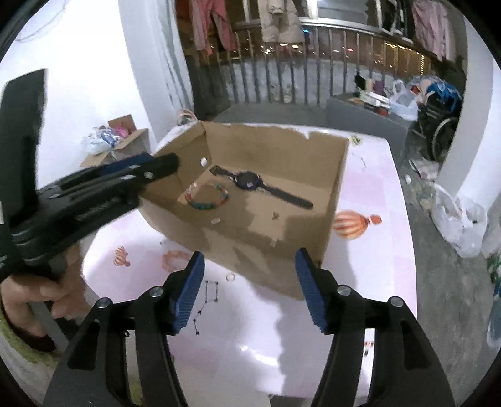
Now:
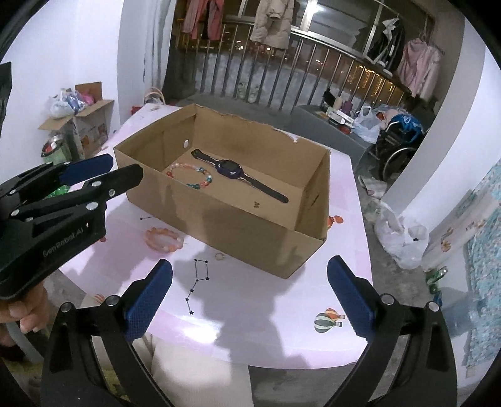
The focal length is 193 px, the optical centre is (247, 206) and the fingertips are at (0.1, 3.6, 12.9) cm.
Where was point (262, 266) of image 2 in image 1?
[273, 286]
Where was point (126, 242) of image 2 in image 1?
[146, 266]
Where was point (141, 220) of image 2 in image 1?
[160, 244]
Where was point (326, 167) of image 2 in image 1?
[342, 162]
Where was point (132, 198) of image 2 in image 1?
[153, 224]
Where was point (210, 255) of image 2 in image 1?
[221, 276]
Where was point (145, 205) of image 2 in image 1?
[164, 230]
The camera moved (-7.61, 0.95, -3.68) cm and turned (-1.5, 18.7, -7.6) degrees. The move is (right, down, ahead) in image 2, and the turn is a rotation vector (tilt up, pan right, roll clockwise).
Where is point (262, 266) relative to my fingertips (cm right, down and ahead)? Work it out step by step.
Match in image 1: (273, 286)
Lens distortion: small
Corrected for the turn = (273, 286) rotated by (1.5, -18.7, 7.6) degrees = (199, 280)
Parallax in x = 199 − 262 = -63 px
Pixels from centre = 199 − 247 = -48 px
Depth = (focal length × move right − pixels from centre × move ahead) ÷ parallax = (193 × (-7.61) − (-48) × (-3.68)) ÷ (-63) = (-1468.73 − 176.64) ÷ (-63) = -1645.37 ÷ (-63) = 26.1 cm
Right of the camera ≈ 2.1 cm
Down from the camera ≈ 8.4 cm
Offset = (right, down, depth) − fingertips = (2.1, 8.4, 26.1) − (0.1, 3.6, 12.9) = (2.0, 4.8, 13.2) cm
Is that point where the fingertips would close? no
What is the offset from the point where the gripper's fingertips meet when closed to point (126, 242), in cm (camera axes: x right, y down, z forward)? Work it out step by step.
Match in image 1: (146, 266)
Lens distortion: noticeable, but triangulation still works here
Corrected for the turn = (146, 266) rotated by (1.5, -18.7, 7.6) degrees = (37, 254)
Parallax in x = 37 − 126 = -89 px
Pixels from centre = 37 − 247 = -210 px
Depth = (focal length × move right − pixels from centre × move ahead) ÷ parallax = (193 × (-7.61) − (-210) × (-3.68)) ÷ (-89) = (-1468.73 − 772.8) ÷ (-89) = -2241.53 ÷ (-89) = 25.2 cm
Right of the camera ≈ -18.6 cm
Down from the camera ≈ 5.5 cm
Offset = (right, down, depth) − fingertips = (-18.6, 5.5, 25.2) − (0.1, 3.6, 12.9) = (-18.7, 1.9, 12.3) cm
Is that point where the fingertips would close? no
